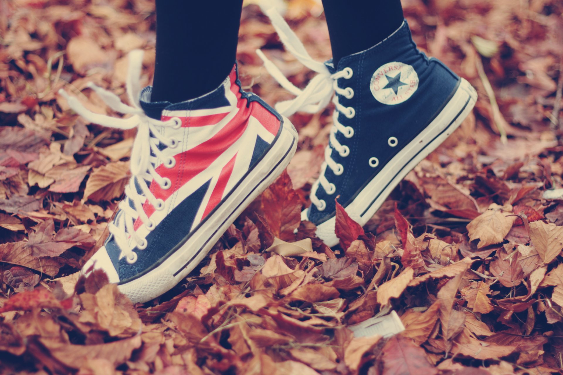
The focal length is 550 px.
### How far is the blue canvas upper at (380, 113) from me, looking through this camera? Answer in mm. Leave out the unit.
575

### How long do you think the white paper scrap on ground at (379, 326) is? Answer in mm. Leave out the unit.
45

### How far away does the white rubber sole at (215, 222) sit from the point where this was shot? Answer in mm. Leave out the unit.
548

